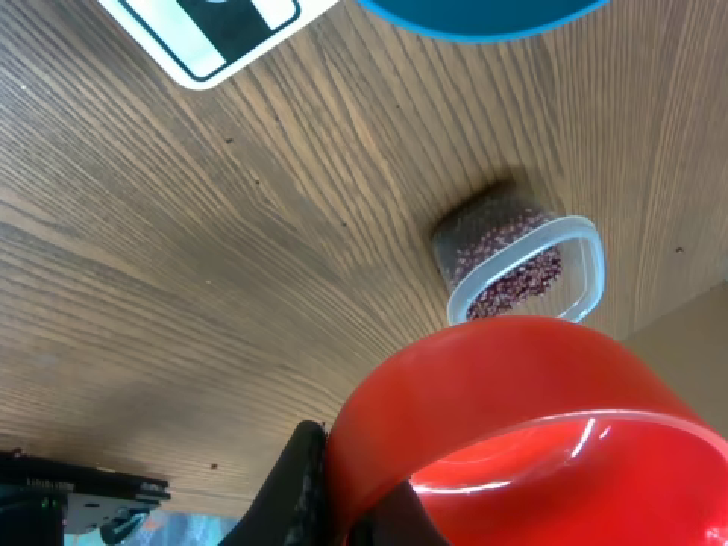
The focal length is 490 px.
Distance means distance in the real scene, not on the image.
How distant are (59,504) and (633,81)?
55.8 cm

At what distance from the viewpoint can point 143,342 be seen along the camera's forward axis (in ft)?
1.147

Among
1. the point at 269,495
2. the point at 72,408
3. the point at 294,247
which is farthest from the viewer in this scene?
the point at 72,408

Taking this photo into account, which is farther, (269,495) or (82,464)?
(82,464)

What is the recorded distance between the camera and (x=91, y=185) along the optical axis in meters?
0.247

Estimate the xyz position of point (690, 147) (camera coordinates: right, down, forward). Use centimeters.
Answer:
(30.0, -11.5, 45.9)

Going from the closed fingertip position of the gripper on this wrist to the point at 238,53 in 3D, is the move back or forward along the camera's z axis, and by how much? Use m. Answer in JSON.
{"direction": "forward", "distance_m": 0.115}

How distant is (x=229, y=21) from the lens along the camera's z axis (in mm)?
199

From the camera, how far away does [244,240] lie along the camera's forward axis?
0.316 metres

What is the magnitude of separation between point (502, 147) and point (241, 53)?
0.206 metres

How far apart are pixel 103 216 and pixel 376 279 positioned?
214 mm

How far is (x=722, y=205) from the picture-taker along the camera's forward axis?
580 millimetres

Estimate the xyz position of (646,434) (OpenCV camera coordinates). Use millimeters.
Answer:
(53, 30, 94)

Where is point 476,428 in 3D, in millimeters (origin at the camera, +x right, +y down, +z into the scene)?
(14, 19, 61)

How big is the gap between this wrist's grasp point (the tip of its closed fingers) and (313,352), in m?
0.362

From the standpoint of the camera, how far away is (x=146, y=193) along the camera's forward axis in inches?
10.33

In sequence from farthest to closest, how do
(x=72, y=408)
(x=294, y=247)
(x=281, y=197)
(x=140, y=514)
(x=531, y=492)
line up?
(x=140, y=514) → (x=72, y=408) → (x=294, y=247) → (x=281, y=197) → (x=531, y=492)

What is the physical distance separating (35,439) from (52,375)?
89 millimetres

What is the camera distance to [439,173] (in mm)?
345

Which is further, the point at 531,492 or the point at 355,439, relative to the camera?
the point at 531,492

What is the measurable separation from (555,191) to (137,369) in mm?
367

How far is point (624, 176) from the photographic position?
448 millimetres

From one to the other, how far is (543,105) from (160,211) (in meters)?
0.259

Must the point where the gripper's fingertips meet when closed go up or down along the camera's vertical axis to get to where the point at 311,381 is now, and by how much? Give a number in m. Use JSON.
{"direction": "down", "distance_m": 0.074}

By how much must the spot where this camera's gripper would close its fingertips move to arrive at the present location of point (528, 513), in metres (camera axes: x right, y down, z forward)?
(0.040, 0.018, 0.011)

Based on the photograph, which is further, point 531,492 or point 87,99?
point 87,99

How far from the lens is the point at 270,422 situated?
52.5 cm
